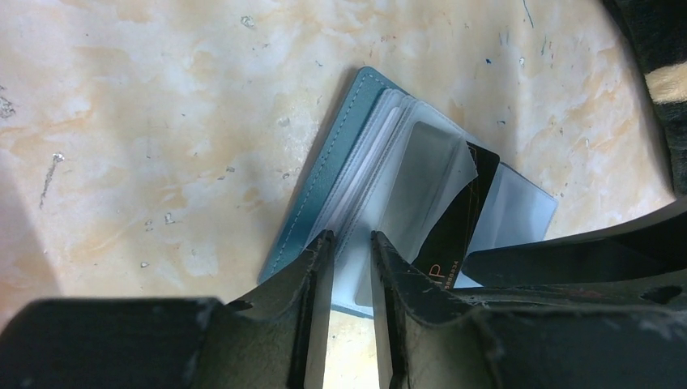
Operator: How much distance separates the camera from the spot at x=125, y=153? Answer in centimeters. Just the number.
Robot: 11.8
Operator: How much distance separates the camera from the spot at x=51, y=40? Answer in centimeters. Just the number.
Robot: 10.5
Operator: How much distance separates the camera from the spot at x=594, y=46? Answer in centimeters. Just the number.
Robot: 21.7
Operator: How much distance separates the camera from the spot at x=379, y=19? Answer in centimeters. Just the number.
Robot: 15.0
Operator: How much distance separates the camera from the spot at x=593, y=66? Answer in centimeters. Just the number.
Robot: 22.0
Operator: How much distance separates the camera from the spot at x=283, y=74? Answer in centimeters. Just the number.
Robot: 13.7
